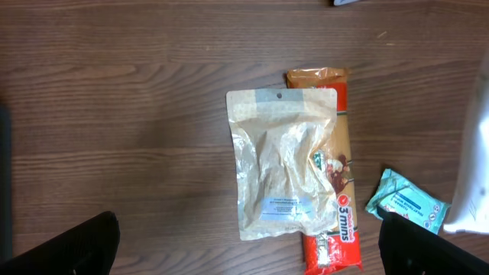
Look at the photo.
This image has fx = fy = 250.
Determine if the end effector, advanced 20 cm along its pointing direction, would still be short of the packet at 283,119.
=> yes
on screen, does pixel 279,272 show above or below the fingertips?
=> below
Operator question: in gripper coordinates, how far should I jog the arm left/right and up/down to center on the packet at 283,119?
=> right by 5.3 cm / down by 6.0 cm
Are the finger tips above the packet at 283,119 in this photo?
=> no
